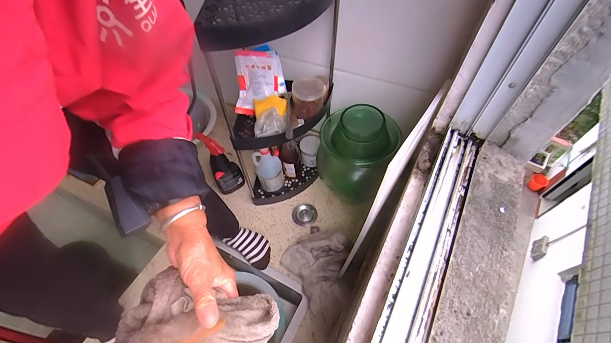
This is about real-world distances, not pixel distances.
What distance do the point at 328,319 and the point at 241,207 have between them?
445 millimetres

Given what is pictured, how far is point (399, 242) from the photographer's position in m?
0.460

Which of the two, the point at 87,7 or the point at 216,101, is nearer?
the point at 87,7

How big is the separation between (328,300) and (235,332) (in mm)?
431

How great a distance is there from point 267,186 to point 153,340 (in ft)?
2.145

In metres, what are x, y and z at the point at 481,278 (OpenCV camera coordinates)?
(0.266, 0.162, 0.417)

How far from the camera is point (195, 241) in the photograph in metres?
0.317

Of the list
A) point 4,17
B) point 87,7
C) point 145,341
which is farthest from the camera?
point 145,341

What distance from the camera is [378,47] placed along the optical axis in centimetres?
72.3

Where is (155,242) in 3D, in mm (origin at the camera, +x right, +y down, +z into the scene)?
(-920, 438, 1693)

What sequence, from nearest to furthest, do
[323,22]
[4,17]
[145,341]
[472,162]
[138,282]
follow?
[4,17] < [145,341] < [472,162] < [323,22] < [138,282]

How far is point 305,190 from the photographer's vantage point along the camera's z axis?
963 mm

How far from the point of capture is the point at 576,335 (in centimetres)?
174.7

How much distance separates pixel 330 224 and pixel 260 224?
0.752 ft

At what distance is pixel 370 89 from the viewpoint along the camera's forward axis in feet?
2.489

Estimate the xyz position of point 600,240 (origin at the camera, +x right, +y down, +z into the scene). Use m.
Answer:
(2.057, 0.483, 1.928)

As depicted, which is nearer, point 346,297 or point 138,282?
point 346,297

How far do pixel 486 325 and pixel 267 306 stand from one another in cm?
30.8

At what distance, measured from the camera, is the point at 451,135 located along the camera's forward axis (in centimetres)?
54.2

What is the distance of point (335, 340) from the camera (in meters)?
0.657

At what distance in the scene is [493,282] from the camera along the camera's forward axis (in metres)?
0.415

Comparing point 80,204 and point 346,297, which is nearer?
point 346,297

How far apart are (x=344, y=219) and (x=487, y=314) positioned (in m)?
0.519
